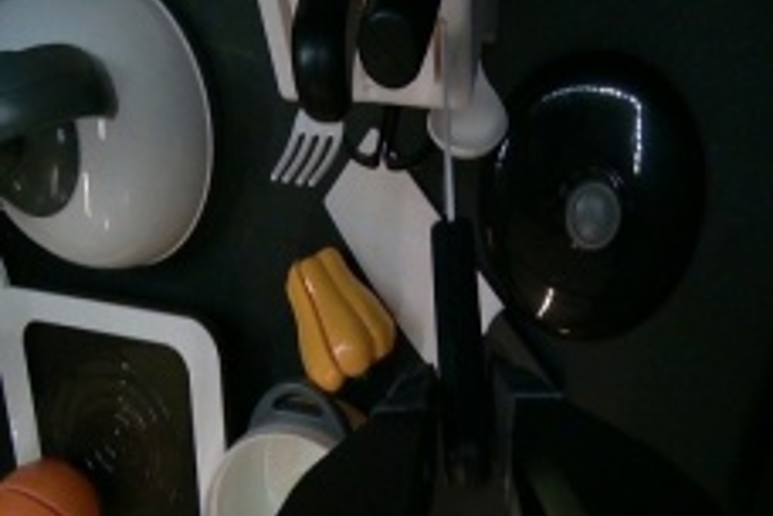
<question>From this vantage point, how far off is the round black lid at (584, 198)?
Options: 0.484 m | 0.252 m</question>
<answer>0.252 m</answer>
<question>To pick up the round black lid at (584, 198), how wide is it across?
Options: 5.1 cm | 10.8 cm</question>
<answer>10.8 cm</answer>
